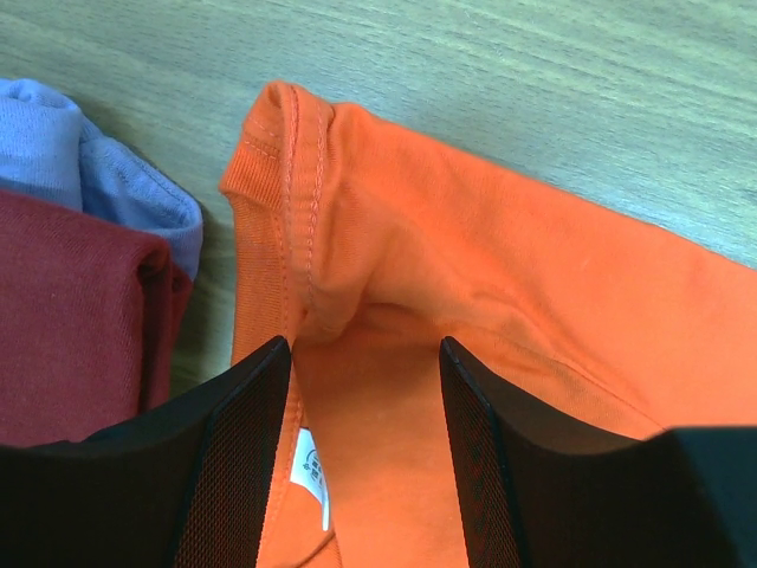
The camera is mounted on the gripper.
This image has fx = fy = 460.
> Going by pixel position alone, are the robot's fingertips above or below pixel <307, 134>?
Below
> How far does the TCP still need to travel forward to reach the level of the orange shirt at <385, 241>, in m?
Approx. 0.020 m
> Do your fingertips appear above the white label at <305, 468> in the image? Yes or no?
Yes
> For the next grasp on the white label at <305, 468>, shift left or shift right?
Left
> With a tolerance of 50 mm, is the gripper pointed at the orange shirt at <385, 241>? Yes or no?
Yes
